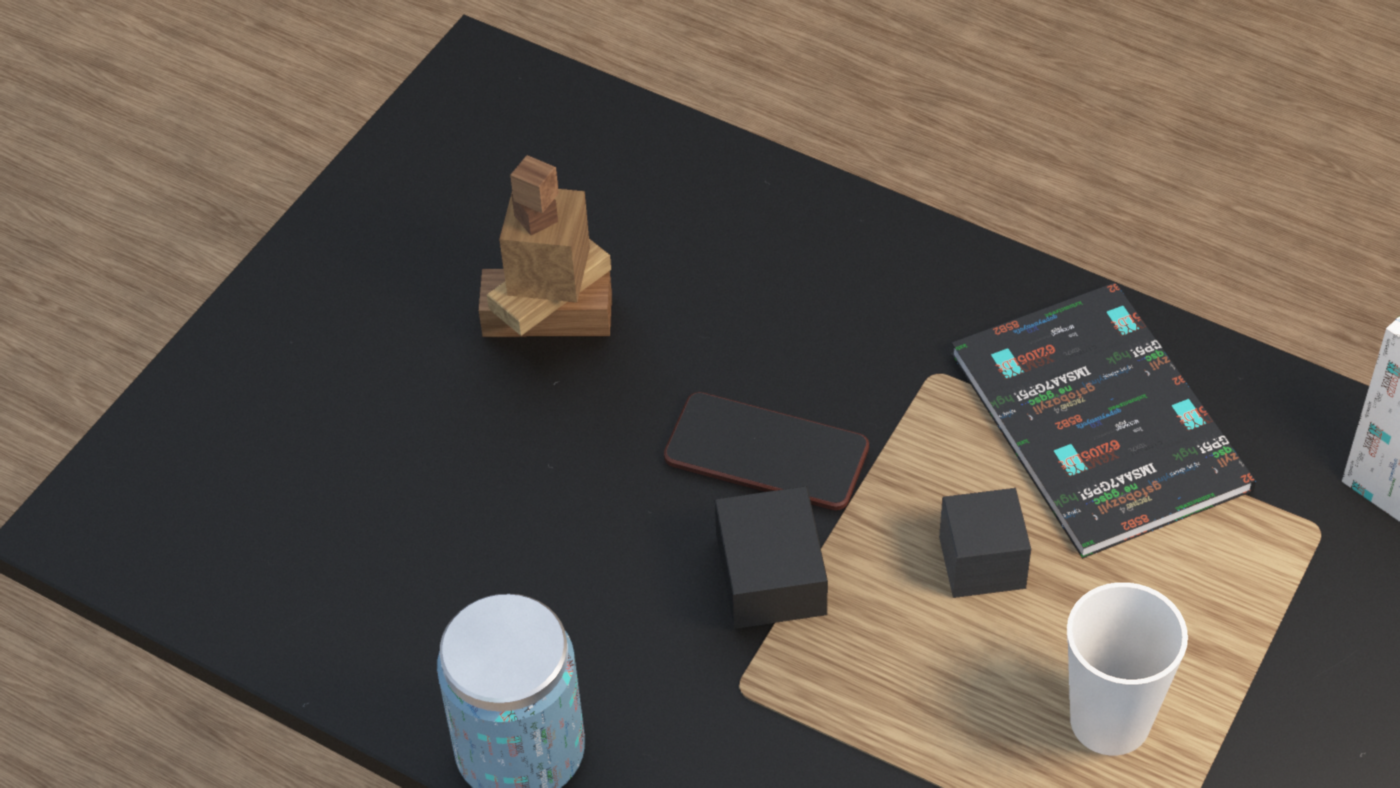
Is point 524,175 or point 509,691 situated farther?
point 524,175

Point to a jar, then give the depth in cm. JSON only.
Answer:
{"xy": [511, 694], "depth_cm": 162.7}

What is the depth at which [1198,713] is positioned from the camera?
5.752 ft

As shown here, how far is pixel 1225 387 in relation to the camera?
1924 mm

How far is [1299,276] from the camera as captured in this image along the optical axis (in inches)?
111.77

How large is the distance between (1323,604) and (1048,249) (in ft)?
3.648

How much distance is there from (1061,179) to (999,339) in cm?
103.6

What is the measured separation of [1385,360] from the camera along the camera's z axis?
1.749 m

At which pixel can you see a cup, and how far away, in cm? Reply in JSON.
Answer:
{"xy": [1126, 650], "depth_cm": 173.1}

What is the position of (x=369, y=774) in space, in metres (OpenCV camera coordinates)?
(-0.319, 0.368, 2.493)

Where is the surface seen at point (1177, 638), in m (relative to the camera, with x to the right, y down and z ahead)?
(0.310, 0.159, 1.673)

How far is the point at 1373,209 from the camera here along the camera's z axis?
113.98 inches

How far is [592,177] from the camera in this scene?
81.51 inches

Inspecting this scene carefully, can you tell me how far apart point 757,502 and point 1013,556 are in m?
0.183

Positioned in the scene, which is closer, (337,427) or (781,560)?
(781,560)

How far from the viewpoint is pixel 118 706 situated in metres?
2.548

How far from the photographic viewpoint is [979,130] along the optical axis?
9.795 feet

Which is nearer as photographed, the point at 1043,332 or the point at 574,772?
the point at 574,772

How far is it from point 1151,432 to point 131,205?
4.829 feet
